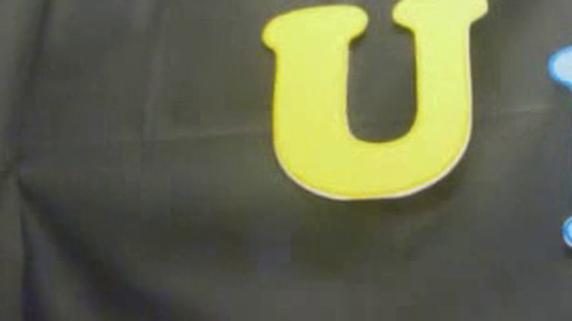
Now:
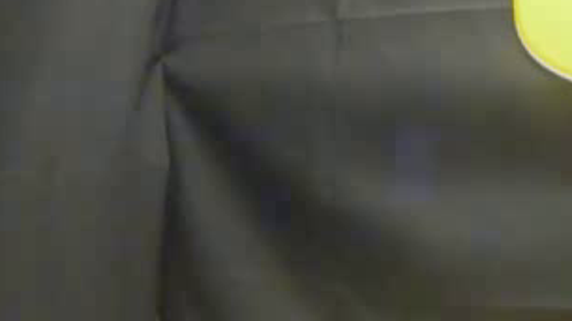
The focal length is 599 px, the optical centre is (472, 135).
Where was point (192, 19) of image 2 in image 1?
[37, 133]
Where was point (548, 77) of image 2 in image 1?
[301, 191]
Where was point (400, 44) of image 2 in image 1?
[189, 159]
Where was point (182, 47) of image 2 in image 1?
[29, 159]
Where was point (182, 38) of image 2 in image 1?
[29, 151]
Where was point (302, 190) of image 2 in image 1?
[125, 279]
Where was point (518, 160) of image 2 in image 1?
[280, 256]
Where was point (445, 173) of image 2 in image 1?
[226, 267]
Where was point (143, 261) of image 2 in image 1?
out of view
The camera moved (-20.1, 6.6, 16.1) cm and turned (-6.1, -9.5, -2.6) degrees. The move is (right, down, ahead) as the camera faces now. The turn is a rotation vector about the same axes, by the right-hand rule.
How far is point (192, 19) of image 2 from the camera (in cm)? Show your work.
Match in image 1: (37, 133)
Lens distortion: too large to triangulate
Depth by eye ≈ 83.5 cm
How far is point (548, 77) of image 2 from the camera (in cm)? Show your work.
Match in image 1: (301, 191)
Lens distortion: too large to triangulate
Depth by eye ≈ 71.1 cm
